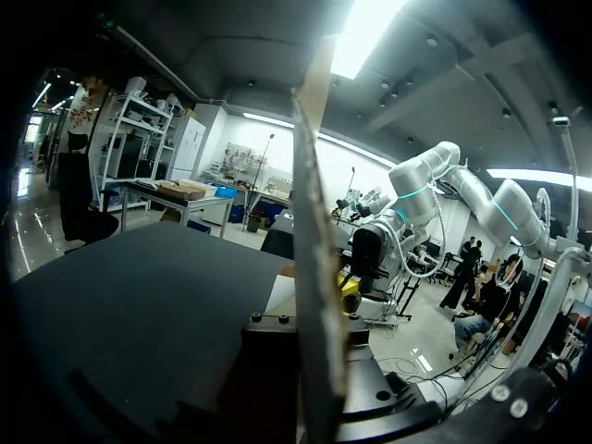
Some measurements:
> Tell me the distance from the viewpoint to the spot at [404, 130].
roughly 3760 millimetres
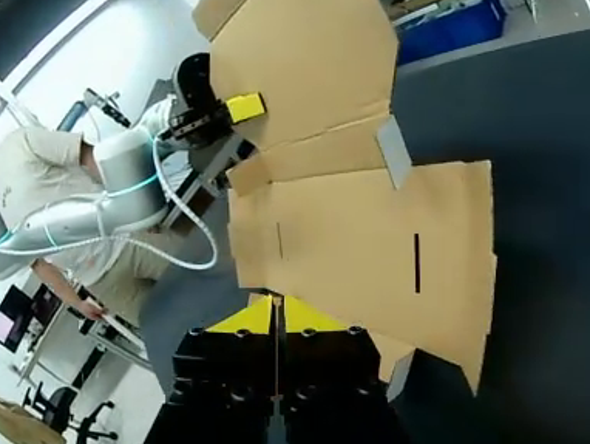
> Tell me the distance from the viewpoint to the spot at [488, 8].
roughly 1492 millimetres
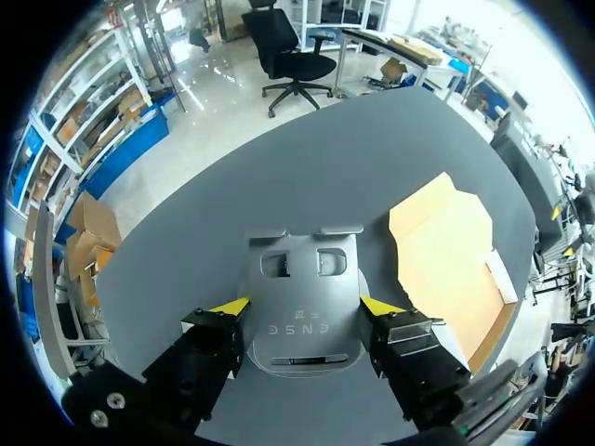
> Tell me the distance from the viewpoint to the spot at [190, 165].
roughly 1242 millimetres
